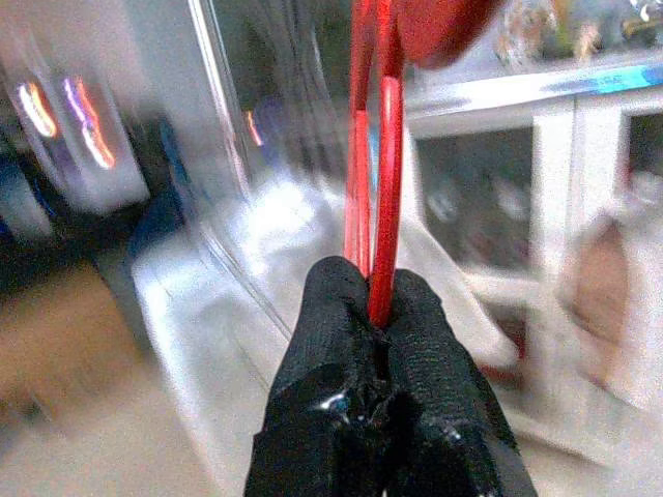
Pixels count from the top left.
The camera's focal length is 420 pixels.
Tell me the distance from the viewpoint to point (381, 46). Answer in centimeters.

7.1 centimeters

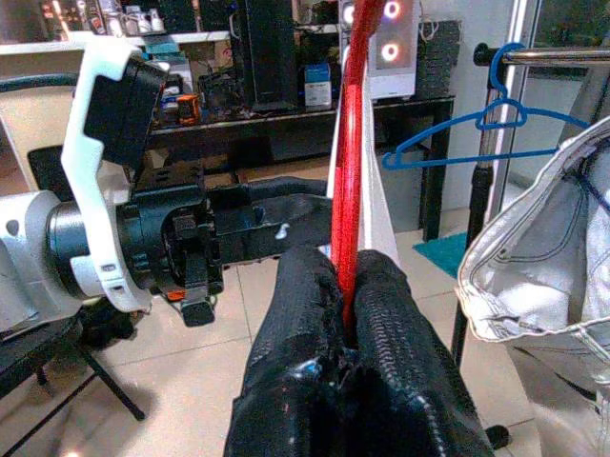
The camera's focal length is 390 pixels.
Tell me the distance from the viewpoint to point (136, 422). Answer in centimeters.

100.4 centimeters

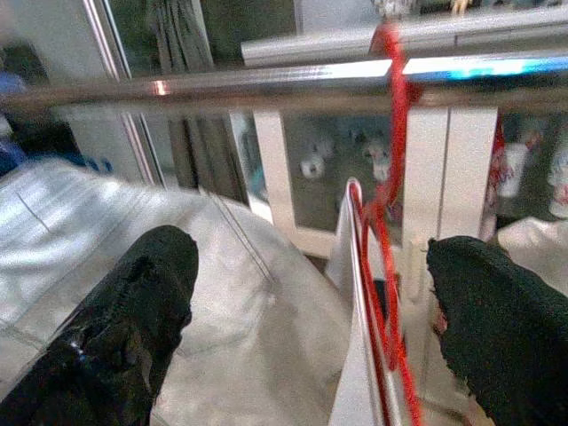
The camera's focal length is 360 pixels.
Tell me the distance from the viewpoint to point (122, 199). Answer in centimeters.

30.0 centimeters

